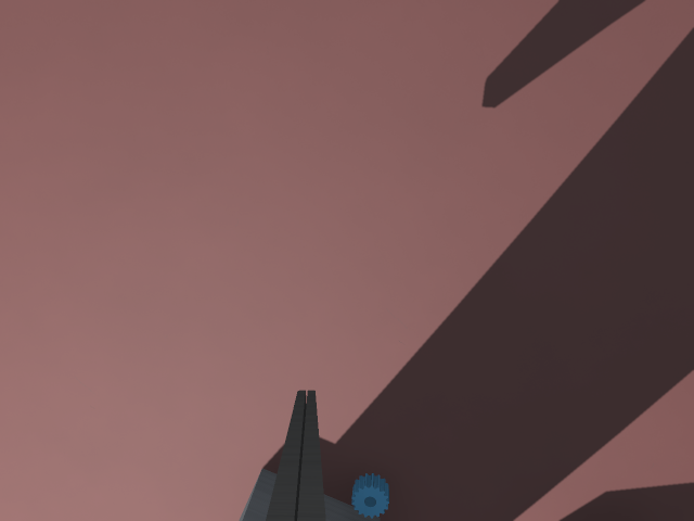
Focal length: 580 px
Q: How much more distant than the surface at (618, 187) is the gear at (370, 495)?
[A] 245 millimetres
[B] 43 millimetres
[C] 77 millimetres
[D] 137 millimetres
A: B
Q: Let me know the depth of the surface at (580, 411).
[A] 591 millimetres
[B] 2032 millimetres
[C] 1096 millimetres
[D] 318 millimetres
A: D
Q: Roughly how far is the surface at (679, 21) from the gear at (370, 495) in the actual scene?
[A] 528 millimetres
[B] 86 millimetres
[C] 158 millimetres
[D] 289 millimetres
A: D
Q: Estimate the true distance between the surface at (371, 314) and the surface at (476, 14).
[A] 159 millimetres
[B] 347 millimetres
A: A
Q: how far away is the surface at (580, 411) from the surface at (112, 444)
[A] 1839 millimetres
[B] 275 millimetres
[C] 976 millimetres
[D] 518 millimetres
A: B
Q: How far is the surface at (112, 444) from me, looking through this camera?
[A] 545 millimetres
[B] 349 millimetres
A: B
